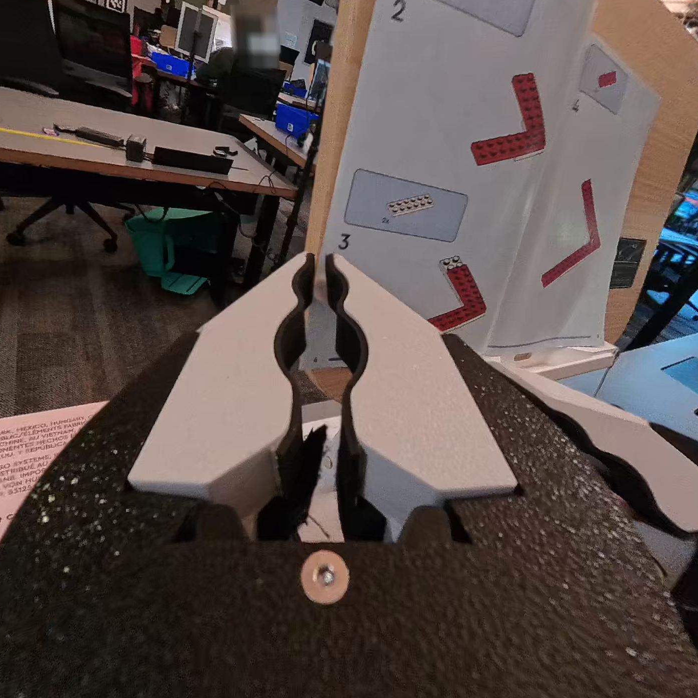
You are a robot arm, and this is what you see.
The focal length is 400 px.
Roughly how far is the open instruction booklet at (464, 130) from the spot at (320, 335) in the actual scene? In centimetres, please. Format: JSON
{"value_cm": 10.1}
Is the green bin at (172, 239) more than 140 cm from where the picture was taken? Format: JSON
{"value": true}
The open instruction booklet at (464, 130) is it farther from camera than the office desk at (48, 140)? Format: JSON
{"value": false}
Find the distance between the spot at (268, 575) and the camera. In centimetres, please. Format: JSON
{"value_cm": 5.3}
Range to the spot at (505, 160)? In centimetres, please. Format: JSON
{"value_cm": 17.3}
